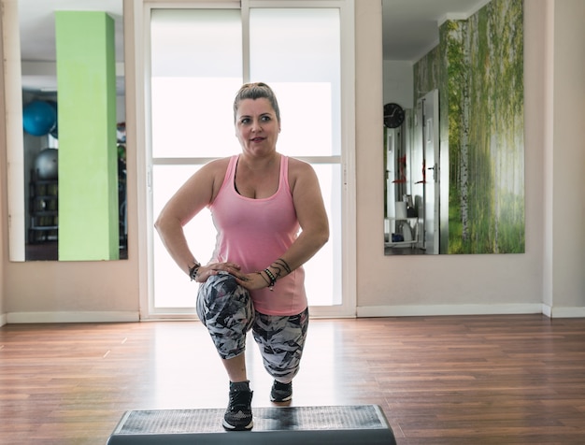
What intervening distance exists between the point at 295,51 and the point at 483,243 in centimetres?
175

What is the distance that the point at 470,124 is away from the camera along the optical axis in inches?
174

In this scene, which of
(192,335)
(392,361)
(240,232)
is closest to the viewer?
(240,232)

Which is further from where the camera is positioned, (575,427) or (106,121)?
(106,121)

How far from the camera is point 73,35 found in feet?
14.3

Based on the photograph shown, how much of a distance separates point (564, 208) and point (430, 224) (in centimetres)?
86

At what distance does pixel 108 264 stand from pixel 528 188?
2777 mm

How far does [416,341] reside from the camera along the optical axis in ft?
12.3

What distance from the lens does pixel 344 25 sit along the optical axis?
445 centimetres

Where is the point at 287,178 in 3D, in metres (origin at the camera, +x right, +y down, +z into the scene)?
(-0.02, -0.16, 2.41)

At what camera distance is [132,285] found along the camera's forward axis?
4449 mm

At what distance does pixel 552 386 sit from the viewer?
2.86 metres

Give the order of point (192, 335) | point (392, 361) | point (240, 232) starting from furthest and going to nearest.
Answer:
point (192, 335) → point (392, 361) → point (240, 232)

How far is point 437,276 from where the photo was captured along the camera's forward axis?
4.52m

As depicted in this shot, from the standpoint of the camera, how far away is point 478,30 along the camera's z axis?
4.40 metres

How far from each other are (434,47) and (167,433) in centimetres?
312

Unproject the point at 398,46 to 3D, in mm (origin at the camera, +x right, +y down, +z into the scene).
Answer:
(671, -1115, 4363)

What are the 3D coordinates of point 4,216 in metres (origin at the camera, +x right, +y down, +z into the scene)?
(-1.86, -0.04, 4.46)

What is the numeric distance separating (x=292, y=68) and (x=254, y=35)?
0.33 meters

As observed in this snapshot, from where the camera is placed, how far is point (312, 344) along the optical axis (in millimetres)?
3727

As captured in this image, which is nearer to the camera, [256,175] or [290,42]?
[256,175]

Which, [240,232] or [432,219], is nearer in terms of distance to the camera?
[240,232]

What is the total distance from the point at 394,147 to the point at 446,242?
2.31 feet
